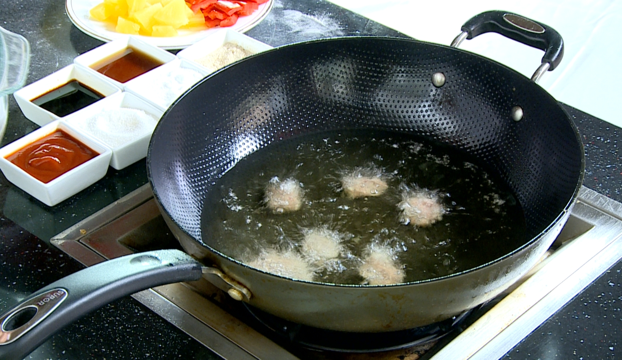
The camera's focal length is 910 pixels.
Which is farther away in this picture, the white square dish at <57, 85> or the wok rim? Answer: The white square dish
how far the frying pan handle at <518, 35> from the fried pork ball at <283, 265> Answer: Roughly 29.3 centimetres
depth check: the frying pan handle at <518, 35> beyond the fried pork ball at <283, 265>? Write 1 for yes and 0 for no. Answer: 1
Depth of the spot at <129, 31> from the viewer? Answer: Roughly 96.4 centimetres
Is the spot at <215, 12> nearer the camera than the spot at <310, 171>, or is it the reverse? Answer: The spot at <310, 171>
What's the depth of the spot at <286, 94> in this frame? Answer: Roughly 83.4 centimetres
